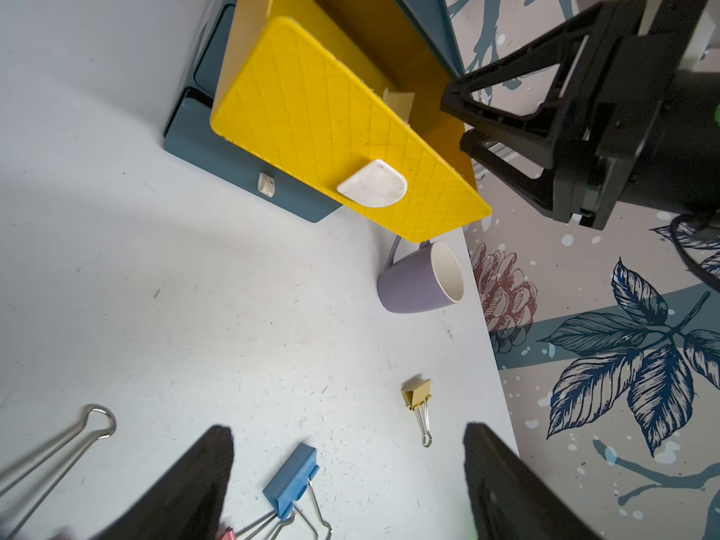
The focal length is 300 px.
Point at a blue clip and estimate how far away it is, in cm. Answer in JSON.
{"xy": [287, 486], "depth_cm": 25.5}
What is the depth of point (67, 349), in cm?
20.1
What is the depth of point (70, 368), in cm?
19.9
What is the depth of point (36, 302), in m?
0.198
